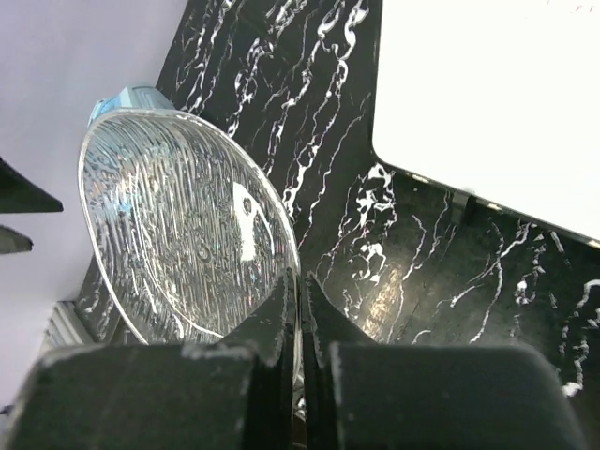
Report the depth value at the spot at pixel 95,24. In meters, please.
0.616m
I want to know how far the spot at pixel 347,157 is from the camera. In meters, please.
0.416m
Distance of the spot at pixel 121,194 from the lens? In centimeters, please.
18.9cm
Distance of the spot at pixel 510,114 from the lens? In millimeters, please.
258mm
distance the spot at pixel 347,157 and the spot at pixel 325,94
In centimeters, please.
9.0cm
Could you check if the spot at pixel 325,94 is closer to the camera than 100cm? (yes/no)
yes
